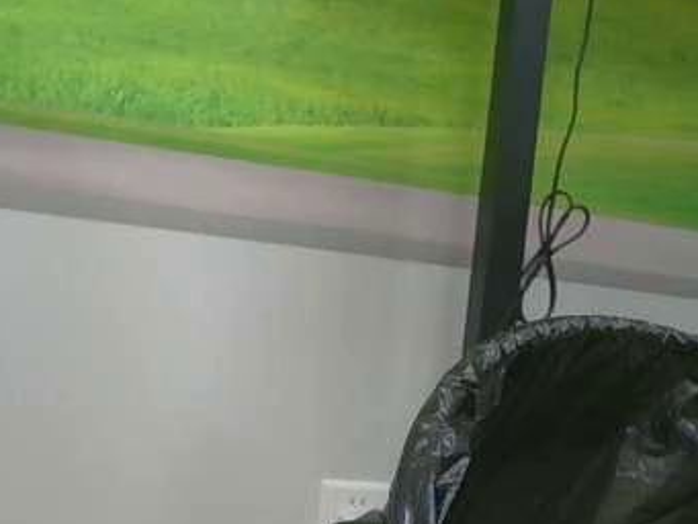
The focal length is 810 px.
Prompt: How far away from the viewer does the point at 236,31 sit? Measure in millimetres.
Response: 906 millimetres

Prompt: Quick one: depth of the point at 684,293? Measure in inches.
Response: 39.6 inches

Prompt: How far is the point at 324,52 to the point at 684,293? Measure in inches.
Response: 20.9 inches

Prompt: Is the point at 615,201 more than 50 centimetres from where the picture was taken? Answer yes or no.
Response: yes

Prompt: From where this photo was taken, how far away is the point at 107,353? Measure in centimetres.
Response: 84.7 centimetres

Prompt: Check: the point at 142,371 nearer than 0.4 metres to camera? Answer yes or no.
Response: no

